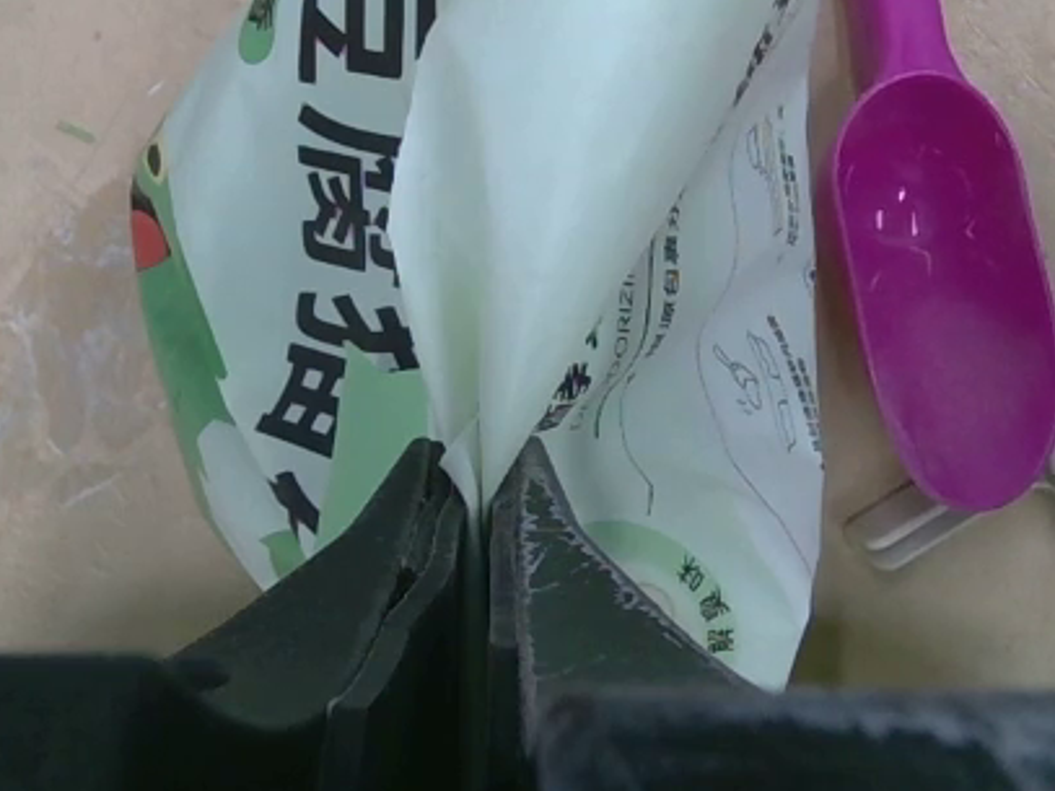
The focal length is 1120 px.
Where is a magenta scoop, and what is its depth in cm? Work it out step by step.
Position in the image: (934, 226)
Endpoints: (830, 159), (1002, 122)
Span in pixels = sqrt((1002 - 830)^2 + (159 - 122)^2) = 176 px
Physical span ≈ 5.1 cm
Depth = focal length * physical span / span in pixels = 1120 * 5.1 / 176 = 32.5 cm
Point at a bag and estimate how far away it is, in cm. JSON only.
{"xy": [475, 229], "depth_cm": 13.7}
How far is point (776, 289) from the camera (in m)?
0.226
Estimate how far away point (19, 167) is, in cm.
33.9
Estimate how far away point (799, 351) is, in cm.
23.0
